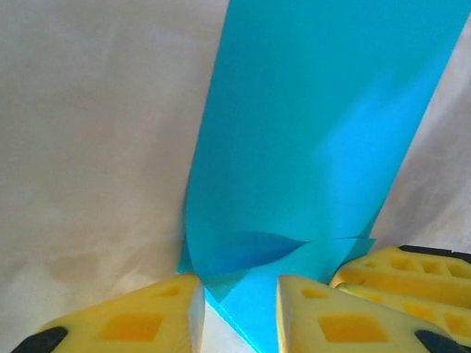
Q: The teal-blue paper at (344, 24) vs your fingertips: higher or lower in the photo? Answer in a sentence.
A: In the photo, the teal-blue paper at (344, 24) appears higher than the fingertips.
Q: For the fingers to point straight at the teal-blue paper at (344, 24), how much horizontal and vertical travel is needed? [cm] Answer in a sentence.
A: Lining up the fingers on the teal-blue paper at (344, 24) means moving them 2.7 centimetres right and 6.1 centimetres up.
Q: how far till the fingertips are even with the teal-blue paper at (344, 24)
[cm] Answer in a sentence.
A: The teal-blue paper at (344, 24) lies ahead of the gripper tips, along the gripper axis, by 3.3 centimetres.
